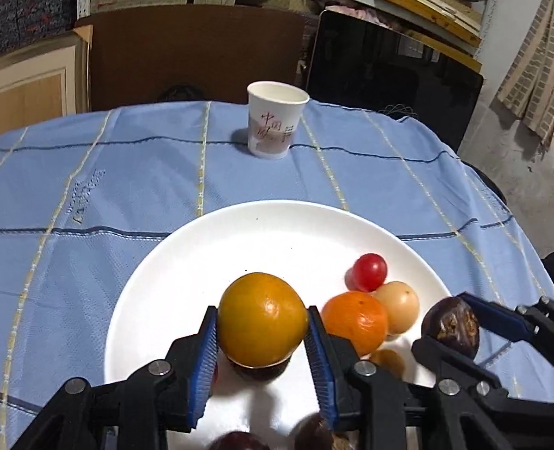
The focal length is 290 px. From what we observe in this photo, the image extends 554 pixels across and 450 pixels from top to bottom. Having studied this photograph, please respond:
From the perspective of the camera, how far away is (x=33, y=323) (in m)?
0.15

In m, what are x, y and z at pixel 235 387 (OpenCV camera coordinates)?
(-0.025, 0.101, 0.156)

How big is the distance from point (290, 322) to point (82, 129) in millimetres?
418

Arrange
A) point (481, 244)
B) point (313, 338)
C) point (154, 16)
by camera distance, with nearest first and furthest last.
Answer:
point (313, 338) → point (481, 244) → point (154, 16)

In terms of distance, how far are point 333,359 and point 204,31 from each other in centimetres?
113.9

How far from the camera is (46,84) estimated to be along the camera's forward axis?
28.19 inches

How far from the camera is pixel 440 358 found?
0.377 feet

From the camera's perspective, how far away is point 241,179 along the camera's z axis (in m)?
0.31

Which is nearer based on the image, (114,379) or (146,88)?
(114,379)

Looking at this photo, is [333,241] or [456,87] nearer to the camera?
[333,241]

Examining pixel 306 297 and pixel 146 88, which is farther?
pixel 146 88

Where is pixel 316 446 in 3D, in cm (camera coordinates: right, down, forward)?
(2.3, 11.7, 11.7)

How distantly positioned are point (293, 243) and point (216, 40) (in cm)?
100.6

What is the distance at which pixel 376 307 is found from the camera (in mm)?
171

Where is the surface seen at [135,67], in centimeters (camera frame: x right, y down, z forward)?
(-52.3, -61.1, 86.5)

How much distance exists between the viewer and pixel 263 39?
37.06 inches

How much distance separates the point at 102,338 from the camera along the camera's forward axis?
159mm

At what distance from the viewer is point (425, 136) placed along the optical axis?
508mm

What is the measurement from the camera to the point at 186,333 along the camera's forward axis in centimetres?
17.1

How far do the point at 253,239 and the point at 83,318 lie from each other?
14.8 centimetres

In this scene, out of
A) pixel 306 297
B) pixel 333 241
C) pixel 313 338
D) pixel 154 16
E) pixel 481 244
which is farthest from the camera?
pixel 154 16

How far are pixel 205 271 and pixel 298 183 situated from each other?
6.61 inches

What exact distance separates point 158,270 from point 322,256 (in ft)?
0.44
